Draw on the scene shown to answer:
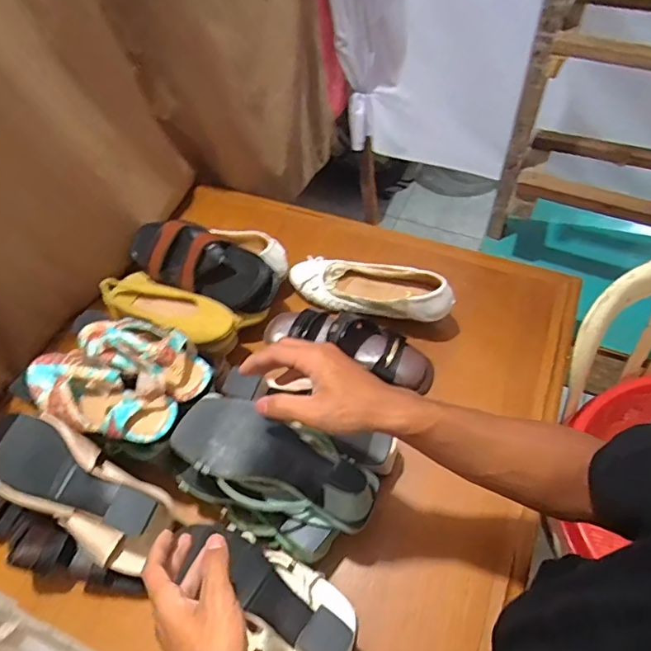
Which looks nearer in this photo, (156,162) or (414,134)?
(156,162)

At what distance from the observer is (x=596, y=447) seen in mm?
415

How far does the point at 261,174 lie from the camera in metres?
0.989

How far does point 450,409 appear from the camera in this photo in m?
0.424

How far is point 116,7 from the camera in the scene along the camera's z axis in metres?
0.715

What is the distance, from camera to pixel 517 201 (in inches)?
34.37

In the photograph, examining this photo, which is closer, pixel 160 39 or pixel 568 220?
pixel 160 39

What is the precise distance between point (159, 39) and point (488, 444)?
713mm

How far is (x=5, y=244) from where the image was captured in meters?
0.674

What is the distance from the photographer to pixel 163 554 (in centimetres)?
41.7

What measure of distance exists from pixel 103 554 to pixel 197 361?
236 mm

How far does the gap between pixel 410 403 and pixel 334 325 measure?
0.875 ft

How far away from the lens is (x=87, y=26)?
2.088ft

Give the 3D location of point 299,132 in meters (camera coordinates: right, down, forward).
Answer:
(-0.055, -0.406, 1.040)

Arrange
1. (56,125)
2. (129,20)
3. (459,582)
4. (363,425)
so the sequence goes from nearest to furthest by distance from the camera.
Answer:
(363,425)
(459,582)
(56,125)
(129,20)

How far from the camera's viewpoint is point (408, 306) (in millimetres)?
710

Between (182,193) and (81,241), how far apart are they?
25.6cm

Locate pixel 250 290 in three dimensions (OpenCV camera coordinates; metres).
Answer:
(-0.110, -0.051, 0.729)

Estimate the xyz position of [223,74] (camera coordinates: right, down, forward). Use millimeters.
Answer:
(-158, -389, 772)

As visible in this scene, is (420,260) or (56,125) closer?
(56,125)

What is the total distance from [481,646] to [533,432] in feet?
0.931

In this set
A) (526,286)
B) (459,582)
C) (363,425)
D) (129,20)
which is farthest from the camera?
(526,286)

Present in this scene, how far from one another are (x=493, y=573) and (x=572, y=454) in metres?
0.251
